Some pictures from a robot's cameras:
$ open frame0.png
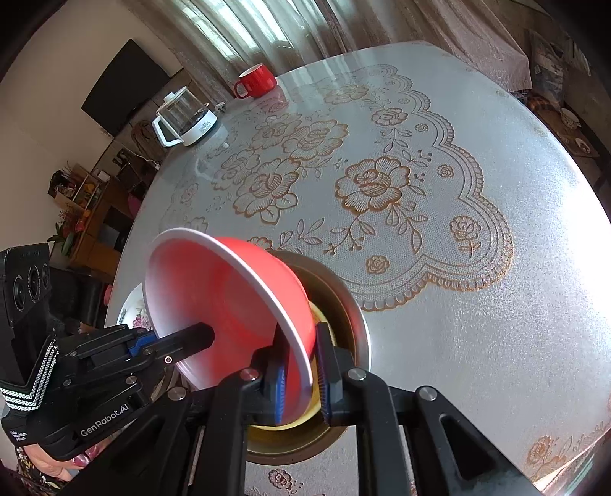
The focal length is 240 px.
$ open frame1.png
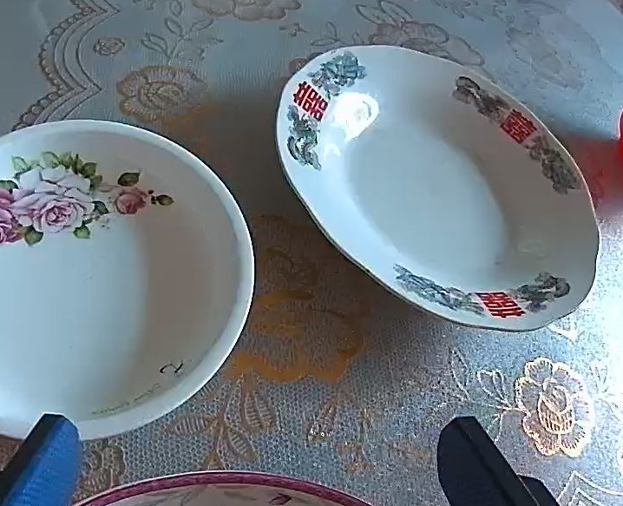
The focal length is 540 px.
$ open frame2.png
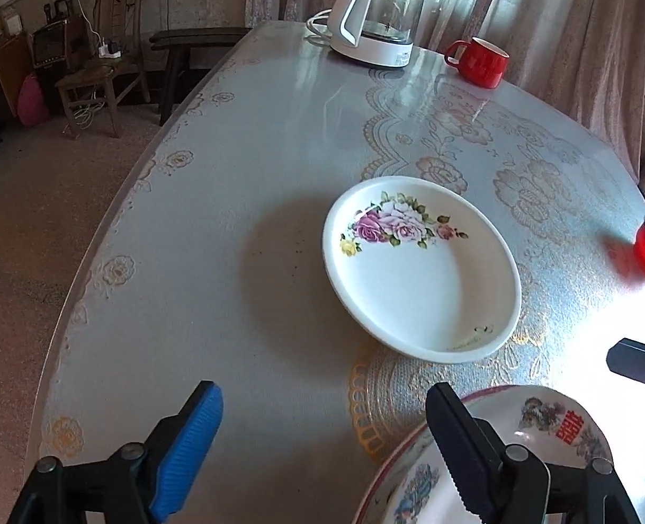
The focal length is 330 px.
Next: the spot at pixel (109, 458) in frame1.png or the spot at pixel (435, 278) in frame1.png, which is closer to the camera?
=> The spot at pixel (109, 458) in frame1.png.
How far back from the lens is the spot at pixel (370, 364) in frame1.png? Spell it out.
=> Twenty-four centimetres.
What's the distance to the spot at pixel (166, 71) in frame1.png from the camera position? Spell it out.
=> Thirty-one centimetres.
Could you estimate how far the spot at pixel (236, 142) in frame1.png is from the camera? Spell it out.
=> Twenty-nine centimetres.
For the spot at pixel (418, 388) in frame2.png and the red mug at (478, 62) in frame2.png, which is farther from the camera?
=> The red mug at (478, 62) in frame2.png.
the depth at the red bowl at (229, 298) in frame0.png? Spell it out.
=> Fifteen centimetres.
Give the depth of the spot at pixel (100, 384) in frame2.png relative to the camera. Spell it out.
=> Sixteen centimetres.
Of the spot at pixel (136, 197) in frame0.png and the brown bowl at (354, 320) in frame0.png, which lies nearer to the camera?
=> The brown bowl at (354, 320) in frame0.png.
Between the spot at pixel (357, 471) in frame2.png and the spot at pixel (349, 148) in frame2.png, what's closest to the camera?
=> The spot at pixel (357, 471) in frame2.png.
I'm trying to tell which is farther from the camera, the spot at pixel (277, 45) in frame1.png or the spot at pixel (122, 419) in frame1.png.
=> The spot at pixel (277, 45) in frame1.png.
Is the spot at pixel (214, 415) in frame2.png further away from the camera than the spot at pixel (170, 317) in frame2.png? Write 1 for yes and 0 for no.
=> 0
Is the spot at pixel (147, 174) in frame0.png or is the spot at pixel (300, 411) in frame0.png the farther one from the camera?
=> The spot at pixel (147, 174) in frame0.png.
